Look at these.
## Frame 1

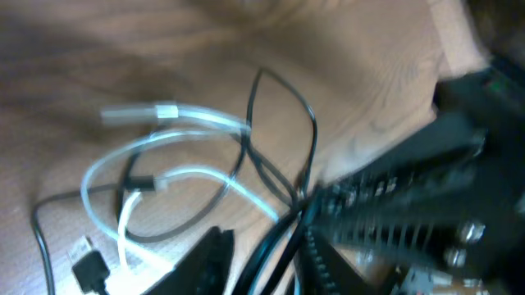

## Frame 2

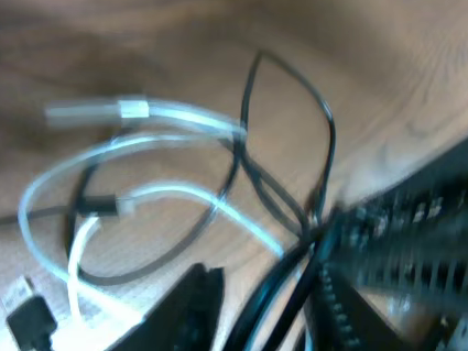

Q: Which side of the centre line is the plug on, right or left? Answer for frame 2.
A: Left
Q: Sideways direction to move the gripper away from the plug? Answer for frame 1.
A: Right
